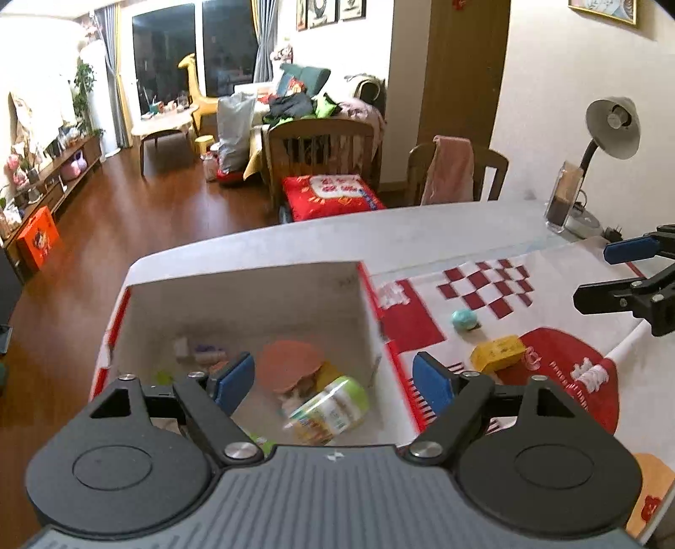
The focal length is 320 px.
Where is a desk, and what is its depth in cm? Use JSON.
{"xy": [422, 237], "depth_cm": 59.0}
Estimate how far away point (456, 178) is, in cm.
107.2
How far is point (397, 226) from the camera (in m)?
0.615
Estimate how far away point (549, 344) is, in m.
0.389
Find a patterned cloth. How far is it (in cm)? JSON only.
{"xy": [422, 321], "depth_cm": 43.0}
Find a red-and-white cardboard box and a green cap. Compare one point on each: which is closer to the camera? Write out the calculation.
Red-and-white cardboard box: at (371, 304), depth: about 31.0 cm
Green cap: at (356, 395), depth: about 27.8 cm
Depths: 27.8 < 31.0
Closer to the camera: green cap
